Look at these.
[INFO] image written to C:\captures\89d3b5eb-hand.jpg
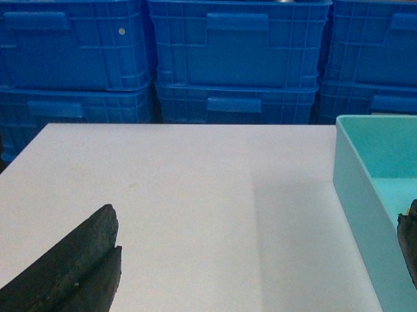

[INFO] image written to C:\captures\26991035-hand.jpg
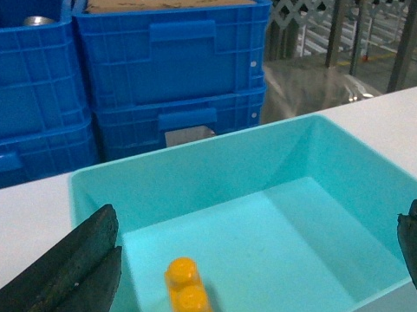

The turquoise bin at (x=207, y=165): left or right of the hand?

Left

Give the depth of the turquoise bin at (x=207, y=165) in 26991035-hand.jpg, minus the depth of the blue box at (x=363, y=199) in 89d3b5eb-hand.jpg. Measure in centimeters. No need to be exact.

6 cm

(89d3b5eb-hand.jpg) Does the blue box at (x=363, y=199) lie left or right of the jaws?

Right

